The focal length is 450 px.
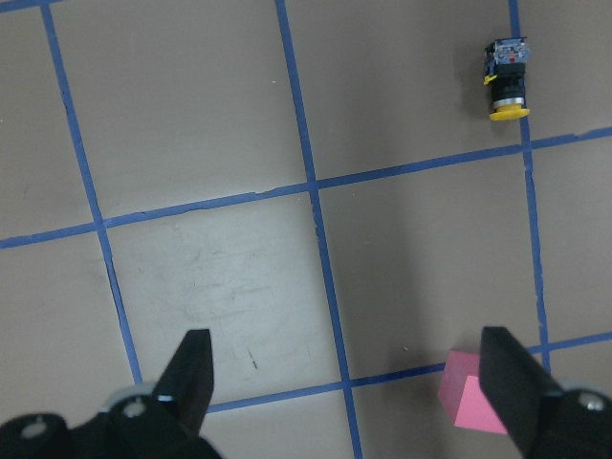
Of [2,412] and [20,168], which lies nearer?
[20,168]

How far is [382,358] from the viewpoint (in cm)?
52.4

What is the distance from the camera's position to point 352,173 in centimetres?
48.9

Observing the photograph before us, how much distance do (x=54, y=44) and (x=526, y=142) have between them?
510 millimetres

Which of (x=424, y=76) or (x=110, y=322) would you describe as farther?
(x=110, y=322)

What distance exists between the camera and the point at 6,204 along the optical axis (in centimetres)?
48.4

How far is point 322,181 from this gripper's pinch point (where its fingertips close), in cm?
34.2

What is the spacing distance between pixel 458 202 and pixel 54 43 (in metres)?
0.459

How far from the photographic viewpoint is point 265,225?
49.5 centimetres

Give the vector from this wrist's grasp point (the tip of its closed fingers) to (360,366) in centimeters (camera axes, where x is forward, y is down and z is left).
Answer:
(36.6, 12.4, -4.3)

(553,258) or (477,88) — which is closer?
(477,88)

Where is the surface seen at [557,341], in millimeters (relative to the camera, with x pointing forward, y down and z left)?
(527, 135, -288)

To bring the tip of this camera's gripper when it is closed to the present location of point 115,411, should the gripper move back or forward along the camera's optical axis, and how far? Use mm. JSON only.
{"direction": "back", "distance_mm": 62}

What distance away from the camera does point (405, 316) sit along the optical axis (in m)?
0.517

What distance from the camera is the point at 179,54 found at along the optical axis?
1.523 ft

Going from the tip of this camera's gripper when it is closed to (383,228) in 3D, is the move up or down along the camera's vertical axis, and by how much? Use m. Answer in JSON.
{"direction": "up", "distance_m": 0.039}

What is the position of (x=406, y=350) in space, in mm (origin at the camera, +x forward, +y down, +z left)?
(524, 143, -109)

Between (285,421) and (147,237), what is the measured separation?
0.269 metres

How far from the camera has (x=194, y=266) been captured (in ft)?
1.643

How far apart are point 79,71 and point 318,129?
0.840 ft

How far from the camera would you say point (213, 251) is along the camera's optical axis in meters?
0.499

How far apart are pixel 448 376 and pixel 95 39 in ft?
1.735

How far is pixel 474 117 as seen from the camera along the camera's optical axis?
0.484 meters

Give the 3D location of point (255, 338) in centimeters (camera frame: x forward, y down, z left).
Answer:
(51.6, 12.7, 6.7)

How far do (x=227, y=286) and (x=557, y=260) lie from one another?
379 millimetres
